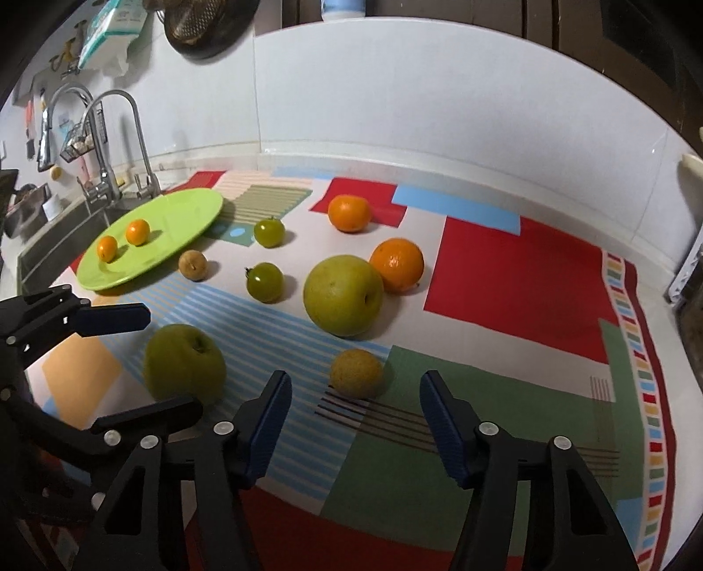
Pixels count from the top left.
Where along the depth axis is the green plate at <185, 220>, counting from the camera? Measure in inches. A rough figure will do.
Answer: 11 in
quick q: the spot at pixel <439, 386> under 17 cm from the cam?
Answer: yes
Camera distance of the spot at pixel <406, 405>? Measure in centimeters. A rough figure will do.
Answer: 14 cm
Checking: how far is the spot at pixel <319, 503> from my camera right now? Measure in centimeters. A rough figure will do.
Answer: 10 cm
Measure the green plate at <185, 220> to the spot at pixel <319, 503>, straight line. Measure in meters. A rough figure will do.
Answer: 0.33 m
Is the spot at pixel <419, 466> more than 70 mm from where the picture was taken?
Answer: yes
